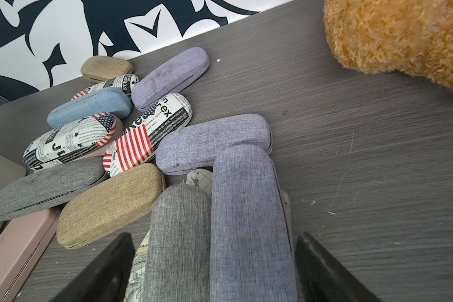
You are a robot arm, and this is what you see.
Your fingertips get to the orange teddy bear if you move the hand 5 inches right, 3 inches up and 3 inches forward.
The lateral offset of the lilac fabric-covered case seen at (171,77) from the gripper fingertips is 3 inches left.
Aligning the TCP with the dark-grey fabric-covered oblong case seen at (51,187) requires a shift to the left.
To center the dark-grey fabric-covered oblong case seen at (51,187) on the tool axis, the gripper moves 9 inches left and 4 inches down.
